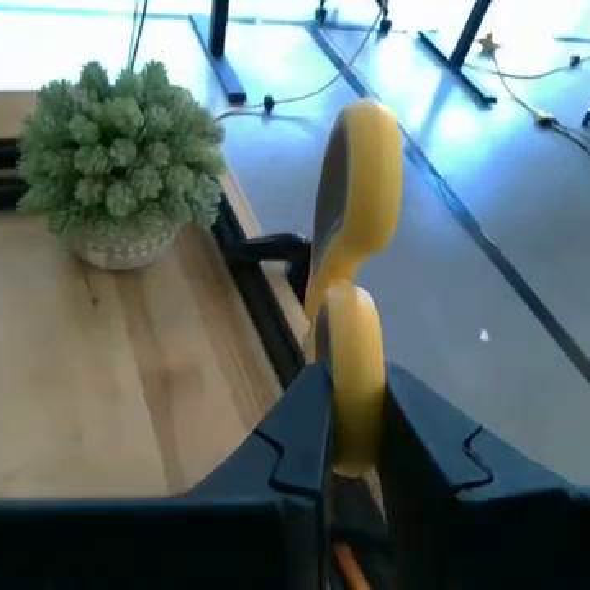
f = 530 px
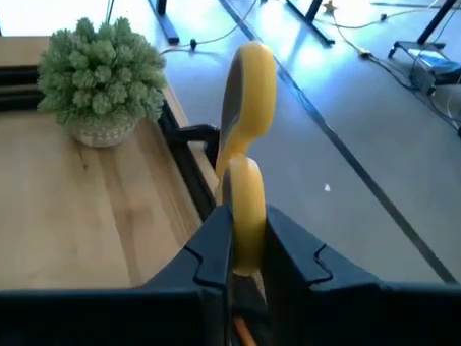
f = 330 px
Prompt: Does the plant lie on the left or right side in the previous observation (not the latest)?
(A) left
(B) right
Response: (A) left

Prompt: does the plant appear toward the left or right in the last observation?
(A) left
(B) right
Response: (A) left

